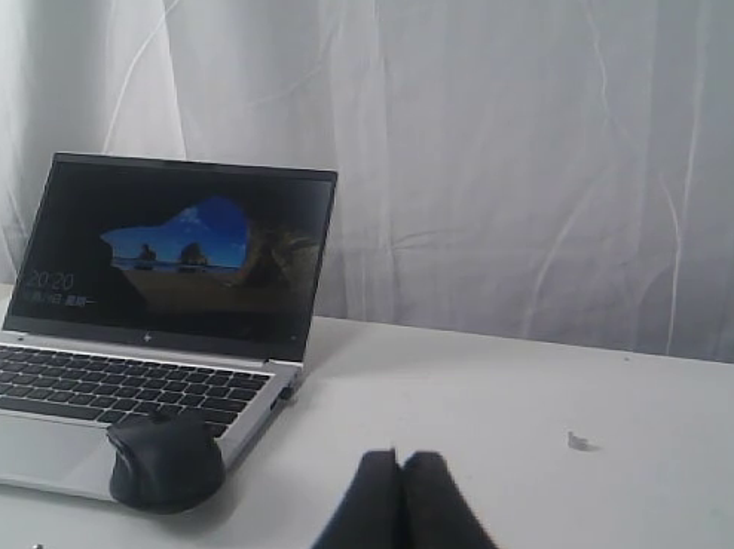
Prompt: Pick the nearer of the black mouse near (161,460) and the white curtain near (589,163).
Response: The black mouse

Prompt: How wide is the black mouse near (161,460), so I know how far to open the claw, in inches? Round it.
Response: Approximately 3 inches

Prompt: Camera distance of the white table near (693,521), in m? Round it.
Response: Approximately 0.48 metres

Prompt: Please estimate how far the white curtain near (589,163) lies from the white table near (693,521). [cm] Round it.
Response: Approximately 41 centimetres

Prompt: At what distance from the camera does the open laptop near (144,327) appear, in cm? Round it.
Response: Approximately 68 centimetres

